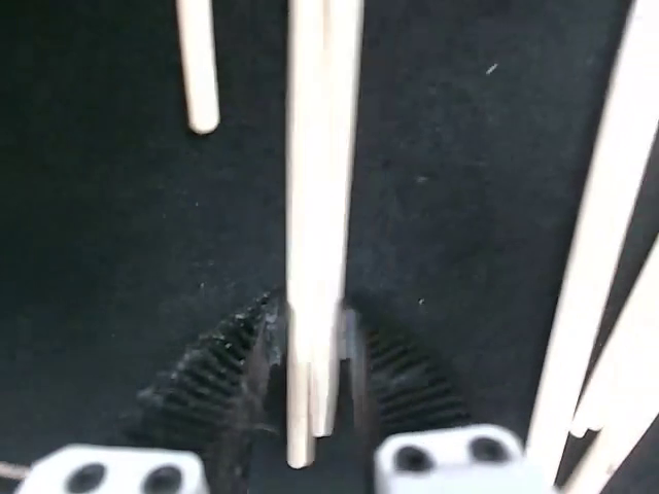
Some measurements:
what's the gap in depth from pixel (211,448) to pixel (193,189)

2.6 centimetres

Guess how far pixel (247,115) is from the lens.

10.2 centimetres

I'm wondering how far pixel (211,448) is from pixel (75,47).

8.3 centimetres

